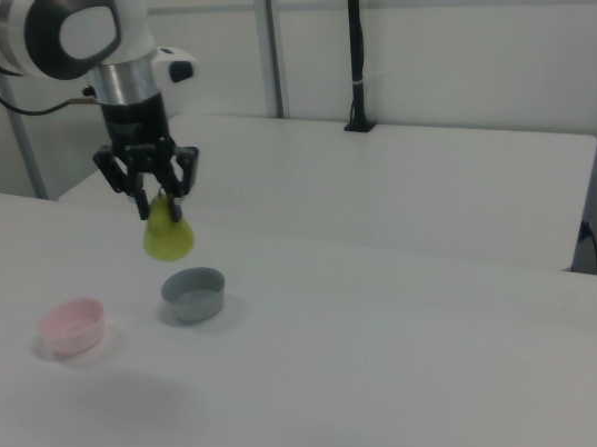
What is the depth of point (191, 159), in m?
0.84
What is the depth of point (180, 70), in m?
0.80
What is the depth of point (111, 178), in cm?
88.4
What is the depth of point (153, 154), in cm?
84.6
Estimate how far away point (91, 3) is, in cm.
67.1
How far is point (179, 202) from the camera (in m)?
0.89
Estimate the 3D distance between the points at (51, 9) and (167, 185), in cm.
27.5
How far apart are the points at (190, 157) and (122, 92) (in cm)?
11.7
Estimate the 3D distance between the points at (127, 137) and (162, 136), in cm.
4.4
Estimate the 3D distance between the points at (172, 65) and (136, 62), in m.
0.05
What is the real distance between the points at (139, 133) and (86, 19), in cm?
16.4
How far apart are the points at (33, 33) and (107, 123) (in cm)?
17.8
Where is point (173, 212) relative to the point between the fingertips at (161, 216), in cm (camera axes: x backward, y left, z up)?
2.3, -2.0, 0.3
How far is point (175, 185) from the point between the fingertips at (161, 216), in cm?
5.9
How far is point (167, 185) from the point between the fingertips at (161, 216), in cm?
6.3
